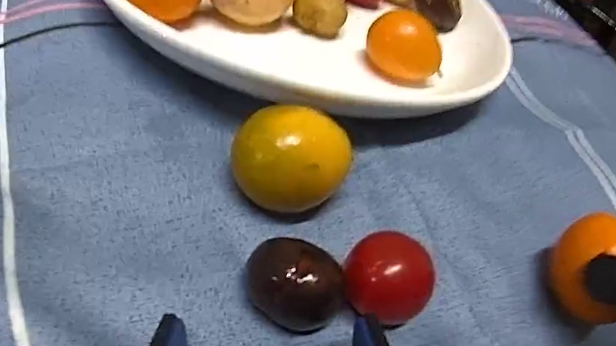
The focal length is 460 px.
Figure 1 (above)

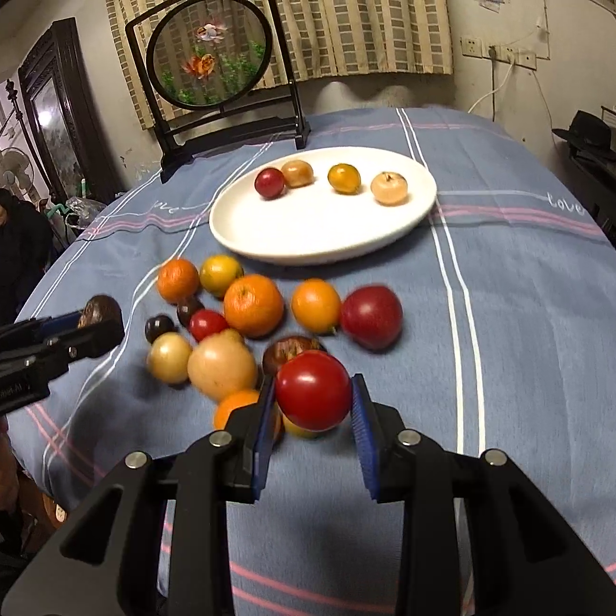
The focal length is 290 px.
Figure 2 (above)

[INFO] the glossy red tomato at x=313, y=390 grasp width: 1.2 inches
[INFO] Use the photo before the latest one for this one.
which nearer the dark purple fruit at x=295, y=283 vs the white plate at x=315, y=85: the dark purple fruit
